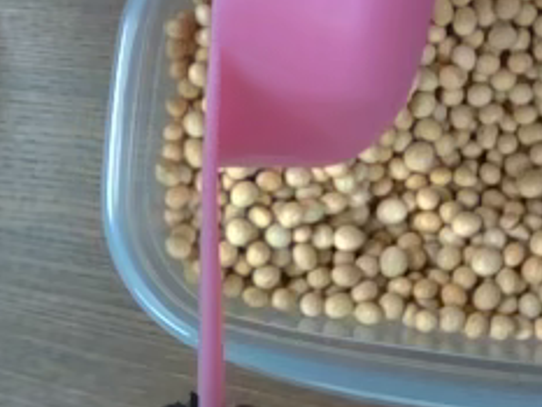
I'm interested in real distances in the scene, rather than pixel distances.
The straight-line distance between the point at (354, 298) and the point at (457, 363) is 33 millimeters.
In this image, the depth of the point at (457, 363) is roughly 177 millimeters.
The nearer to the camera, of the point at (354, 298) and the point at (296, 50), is the point at (296, 50).
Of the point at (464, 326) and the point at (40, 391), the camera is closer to the point at (464, 326).
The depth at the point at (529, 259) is 199 millimeters.
